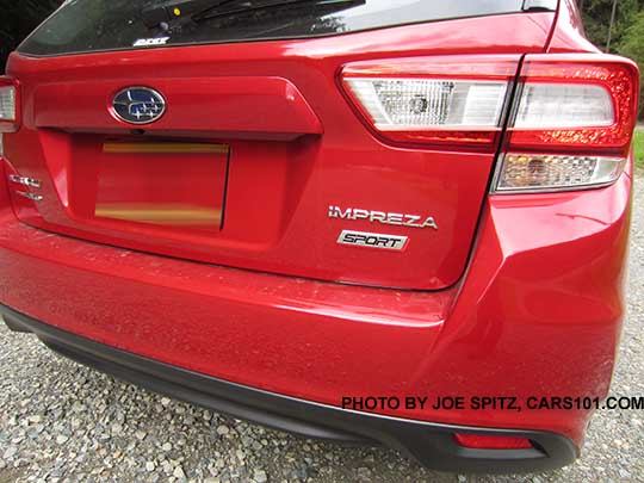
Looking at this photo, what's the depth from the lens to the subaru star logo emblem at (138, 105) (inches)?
About 59.4 inches from the camera.
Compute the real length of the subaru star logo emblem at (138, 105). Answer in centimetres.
Approximately 12.6 centimetres.
